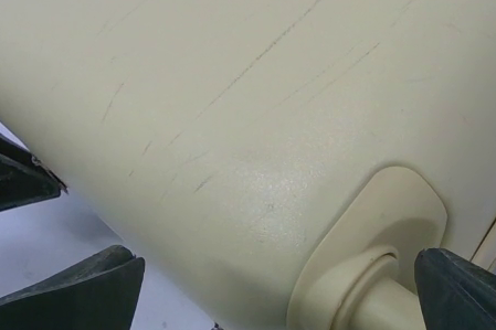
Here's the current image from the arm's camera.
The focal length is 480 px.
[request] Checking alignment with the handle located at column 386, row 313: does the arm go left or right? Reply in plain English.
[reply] To reach the handle located at column 386, row 313, the hand has to go right.
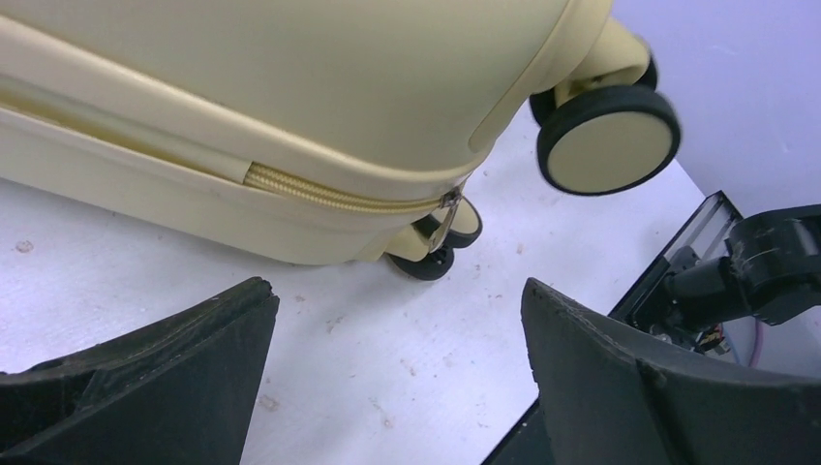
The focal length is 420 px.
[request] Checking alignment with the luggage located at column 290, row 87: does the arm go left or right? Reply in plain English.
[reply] To reach the luggage located at column 290, row 87, the hand has to go left.
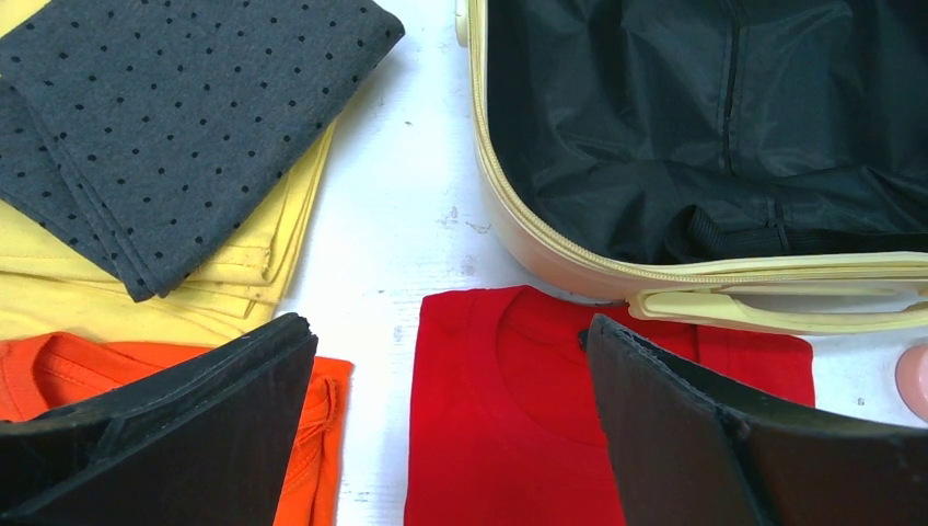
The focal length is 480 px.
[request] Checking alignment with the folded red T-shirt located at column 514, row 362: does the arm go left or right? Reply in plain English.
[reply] To reach the folded red T-shirt located at column 514, row 362, the hand has to go right.
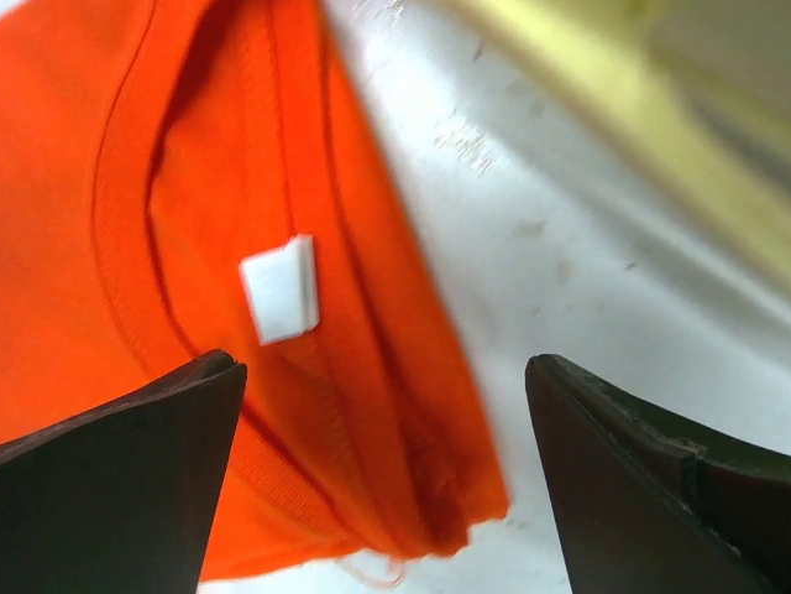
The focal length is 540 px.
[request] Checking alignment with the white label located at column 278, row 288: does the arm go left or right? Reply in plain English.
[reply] To reach the white label located at column 278, row 288, the hand has to go left.
